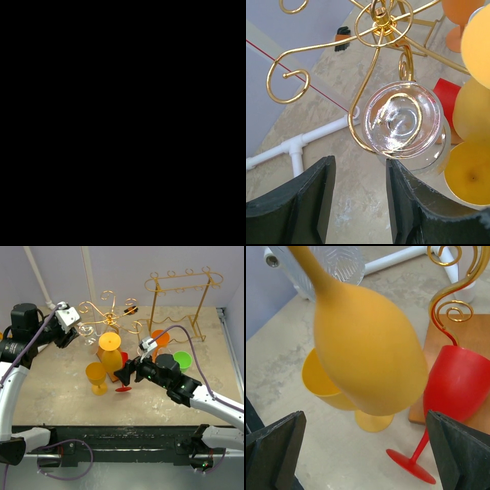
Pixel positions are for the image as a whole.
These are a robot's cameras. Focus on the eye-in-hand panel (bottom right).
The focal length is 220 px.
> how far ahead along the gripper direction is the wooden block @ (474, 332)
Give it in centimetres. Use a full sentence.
The wooden block @ (474, 332) lies ahead of the gripper tips, along the gripper axis, by 22.5 centimetres.
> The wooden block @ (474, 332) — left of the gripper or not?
Nope.
